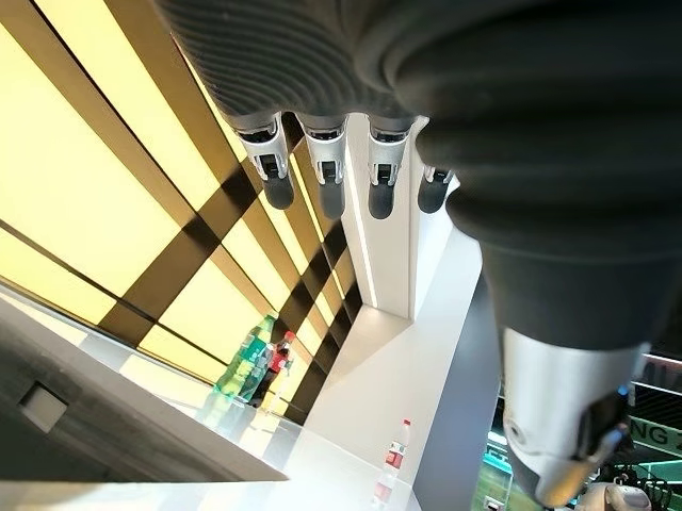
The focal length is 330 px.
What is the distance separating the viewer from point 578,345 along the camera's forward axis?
2.85 inches

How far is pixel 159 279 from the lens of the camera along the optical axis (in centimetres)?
77.2

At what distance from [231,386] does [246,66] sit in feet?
2.853

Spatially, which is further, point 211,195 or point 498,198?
point 211,195

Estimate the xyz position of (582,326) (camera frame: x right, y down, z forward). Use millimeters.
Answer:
(48, 11, 69)

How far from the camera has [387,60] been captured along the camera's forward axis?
6.3 centimetres

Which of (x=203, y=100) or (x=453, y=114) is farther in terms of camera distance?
(x=203, y=100)

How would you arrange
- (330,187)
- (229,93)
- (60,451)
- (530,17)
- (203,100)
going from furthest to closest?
1. (203,100)
2. (60,451)
3. (330,187)
4. (229,93)
5. (530,17)

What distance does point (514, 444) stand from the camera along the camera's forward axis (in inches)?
4.38

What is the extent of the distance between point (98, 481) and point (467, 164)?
298 millimetres

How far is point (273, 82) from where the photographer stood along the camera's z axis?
0.082m

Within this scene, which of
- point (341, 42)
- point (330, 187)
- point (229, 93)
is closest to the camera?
point (341, 42)

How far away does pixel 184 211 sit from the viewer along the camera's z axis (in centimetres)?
80.0

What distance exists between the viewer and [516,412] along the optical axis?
0.100 meters

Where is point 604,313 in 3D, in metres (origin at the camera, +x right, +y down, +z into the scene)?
(0.050, 0.008, 0.066)

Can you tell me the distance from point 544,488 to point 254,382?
0.874 meters

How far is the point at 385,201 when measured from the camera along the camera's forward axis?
0.186m

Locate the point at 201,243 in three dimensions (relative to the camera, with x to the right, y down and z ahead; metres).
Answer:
(-0.364, -0.076, 0.831)

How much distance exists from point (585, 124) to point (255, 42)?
0.213ft

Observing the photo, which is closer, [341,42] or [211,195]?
[341,42]

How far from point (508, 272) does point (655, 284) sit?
0.98 inches

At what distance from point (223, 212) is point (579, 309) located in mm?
909

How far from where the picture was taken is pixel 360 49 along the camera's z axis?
64 millimetres
